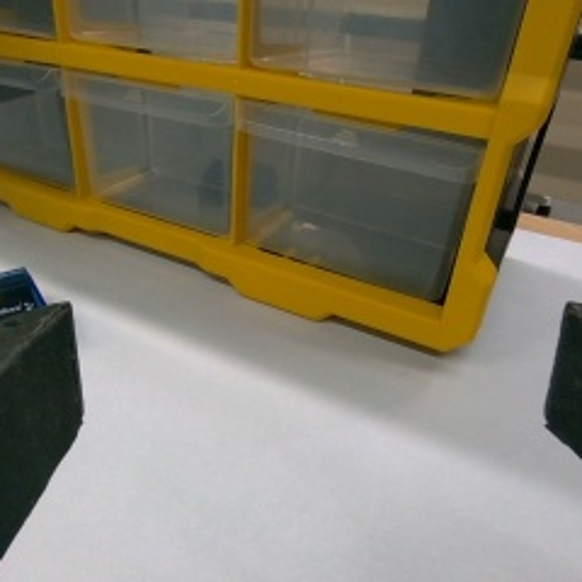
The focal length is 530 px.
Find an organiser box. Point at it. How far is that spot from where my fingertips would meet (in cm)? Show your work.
Where the fingertips would meet: pixel (307, 331), depth ~ 11.2 cm
Organiser box: pixel (364, 185), depth ~ 25.3 cm
Forward = object depth - fingertip depth = 25.3 - 11.2 = 14.1 cm
Right of the fingertips ~ 3.9 cm
Down from the fingertips ~ -6.0 cm
Straight-line distance = sqrt(forward**2 + right**2 + down**2) = sqrt(14.1**2 + 3.9**2 + (-6.0)**2) = 15.8 cm
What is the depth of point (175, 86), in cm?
27.4
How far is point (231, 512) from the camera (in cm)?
18.1
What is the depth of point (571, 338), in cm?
9.4
